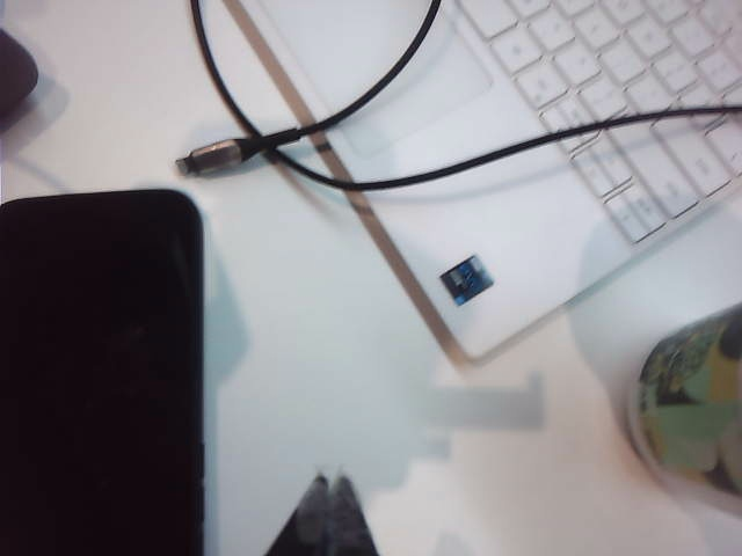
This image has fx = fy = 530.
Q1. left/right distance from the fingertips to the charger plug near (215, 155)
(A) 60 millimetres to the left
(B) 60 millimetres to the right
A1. (A) 60 millimetres to the left

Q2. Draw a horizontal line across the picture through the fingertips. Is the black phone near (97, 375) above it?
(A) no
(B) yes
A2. (B) yes

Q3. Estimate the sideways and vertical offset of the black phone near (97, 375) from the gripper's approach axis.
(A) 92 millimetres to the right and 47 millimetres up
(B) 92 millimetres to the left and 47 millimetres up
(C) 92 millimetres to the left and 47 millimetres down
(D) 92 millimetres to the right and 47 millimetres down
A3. (C) 92 millimetres to the left and 47 millimetres down

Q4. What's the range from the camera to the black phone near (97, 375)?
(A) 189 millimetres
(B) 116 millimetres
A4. (A) 189 millimetres

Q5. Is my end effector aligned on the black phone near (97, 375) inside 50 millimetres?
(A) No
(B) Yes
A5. (A) No

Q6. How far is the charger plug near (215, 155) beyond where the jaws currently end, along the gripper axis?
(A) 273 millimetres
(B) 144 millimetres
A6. (B) 144 millimetres

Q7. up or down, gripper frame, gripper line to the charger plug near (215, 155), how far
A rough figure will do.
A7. 12 millimetres up

